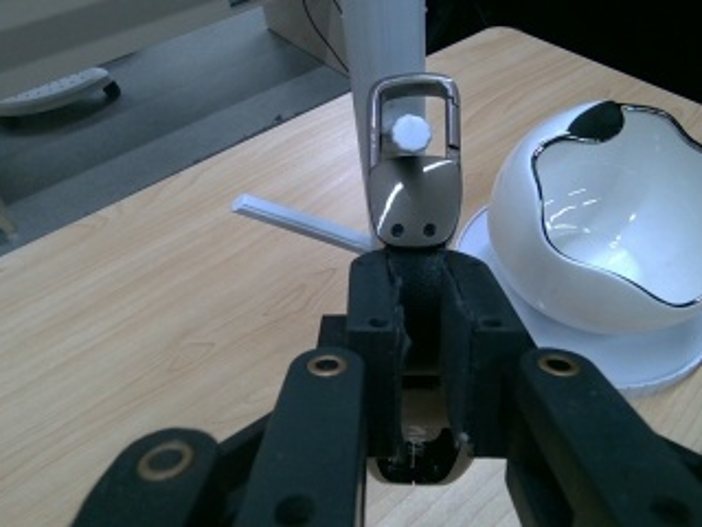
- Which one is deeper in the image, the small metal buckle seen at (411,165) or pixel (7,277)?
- pixel (7,277)
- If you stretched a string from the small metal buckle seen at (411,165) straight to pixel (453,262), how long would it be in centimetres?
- 2.3 centimetres
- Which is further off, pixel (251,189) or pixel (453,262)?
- pixel (251,189)
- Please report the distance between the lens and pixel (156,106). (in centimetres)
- 163.9 centimetres
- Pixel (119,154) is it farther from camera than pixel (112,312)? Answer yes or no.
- yes
